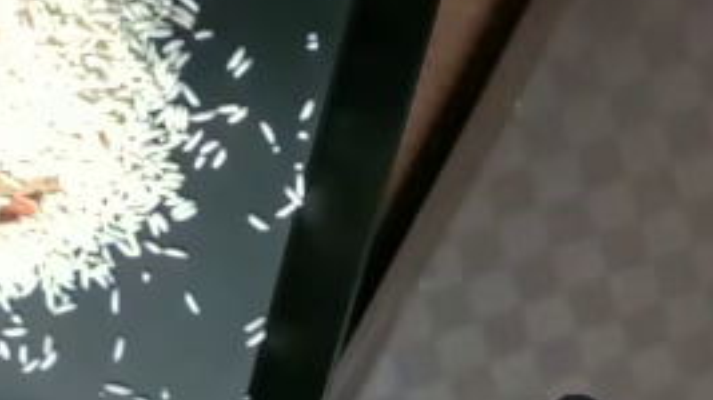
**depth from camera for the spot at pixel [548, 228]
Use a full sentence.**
Looking through the camera, the spot at pixel [548, 228] is about 0.246 m away.

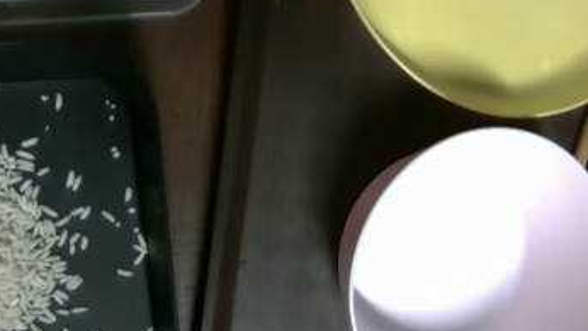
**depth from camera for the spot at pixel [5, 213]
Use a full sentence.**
Looking through the camera, the spot at pixel [5, 213] is about 0.212 m away.

